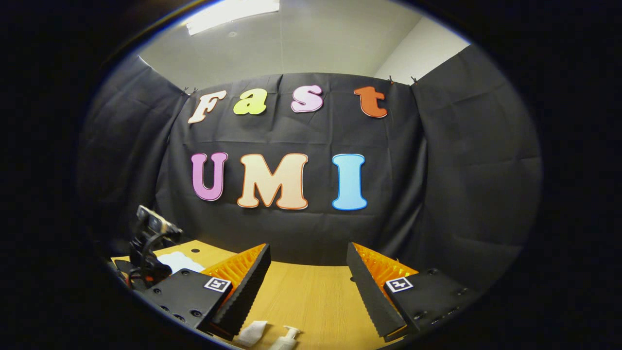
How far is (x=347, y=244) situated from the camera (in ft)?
2.315

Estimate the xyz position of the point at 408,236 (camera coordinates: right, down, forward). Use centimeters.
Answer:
(54.6, 36.3, 69.1)

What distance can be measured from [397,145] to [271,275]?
0.971 metres

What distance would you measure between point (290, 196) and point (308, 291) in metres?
0.516

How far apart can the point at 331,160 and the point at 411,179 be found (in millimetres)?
459

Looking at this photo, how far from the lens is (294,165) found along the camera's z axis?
31.17 inches

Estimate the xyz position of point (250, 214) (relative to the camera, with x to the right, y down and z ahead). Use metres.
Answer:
(-0.316, 0.208, 0.751)

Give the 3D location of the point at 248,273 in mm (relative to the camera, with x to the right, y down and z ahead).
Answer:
(-46, 77, 86)

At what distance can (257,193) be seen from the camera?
77.1cm

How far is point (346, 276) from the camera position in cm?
56.0

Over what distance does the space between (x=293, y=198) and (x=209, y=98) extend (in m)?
1.097

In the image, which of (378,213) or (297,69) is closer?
(378,213)

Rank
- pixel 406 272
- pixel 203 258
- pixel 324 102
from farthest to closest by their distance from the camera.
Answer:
pixel 324 102, pixel 203 258, pixel 406 272

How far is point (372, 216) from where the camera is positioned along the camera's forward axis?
706mm

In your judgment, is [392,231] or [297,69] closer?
[392,231]

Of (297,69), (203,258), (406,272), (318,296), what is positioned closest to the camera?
(406,272)

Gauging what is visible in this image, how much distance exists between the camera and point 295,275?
0.570m

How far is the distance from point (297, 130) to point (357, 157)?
0.366m

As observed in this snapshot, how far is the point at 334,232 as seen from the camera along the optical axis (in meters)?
0.717

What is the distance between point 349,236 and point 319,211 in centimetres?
20.9

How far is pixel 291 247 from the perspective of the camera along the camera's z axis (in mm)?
719

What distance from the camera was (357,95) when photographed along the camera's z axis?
811 millimetres

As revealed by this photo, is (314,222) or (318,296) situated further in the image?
(314,222)
